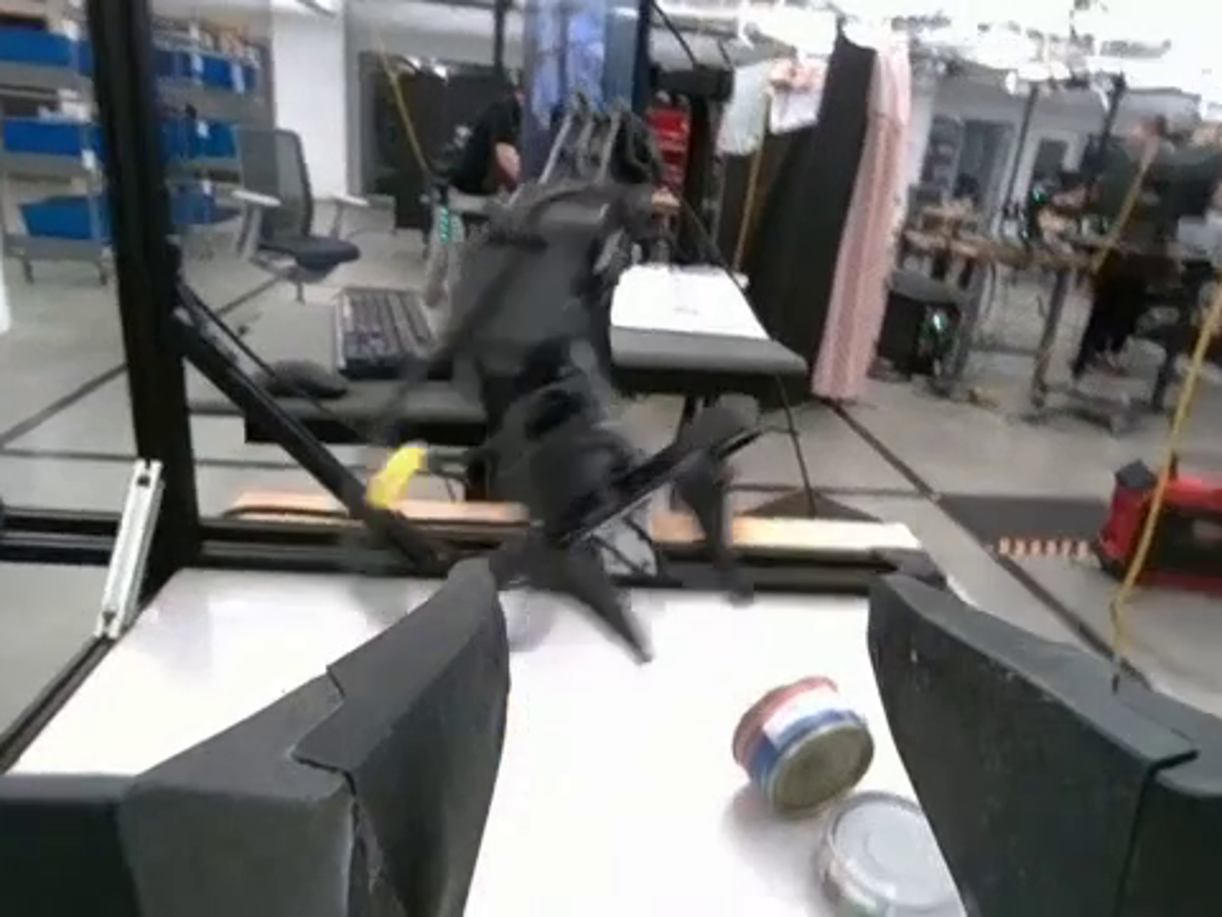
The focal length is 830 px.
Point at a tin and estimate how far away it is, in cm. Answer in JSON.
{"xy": [800, 747], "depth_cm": 49.8}
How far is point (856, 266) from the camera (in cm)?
380.4
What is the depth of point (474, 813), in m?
0.087
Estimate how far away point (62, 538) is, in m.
0.740
